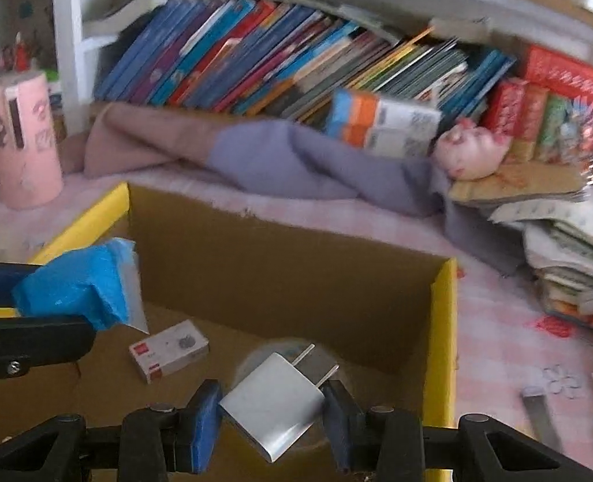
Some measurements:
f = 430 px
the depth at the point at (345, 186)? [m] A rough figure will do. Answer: Around 0.56m.
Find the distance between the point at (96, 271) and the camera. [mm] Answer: Around 146mm.
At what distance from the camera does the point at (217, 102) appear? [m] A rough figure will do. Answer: Around 0.66m.
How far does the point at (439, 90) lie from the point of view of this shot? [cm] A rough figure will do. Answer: Around 58cm.
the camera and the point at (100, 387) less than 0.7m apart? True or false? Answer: True.
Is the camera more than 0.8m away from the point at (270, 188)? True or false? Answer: False.
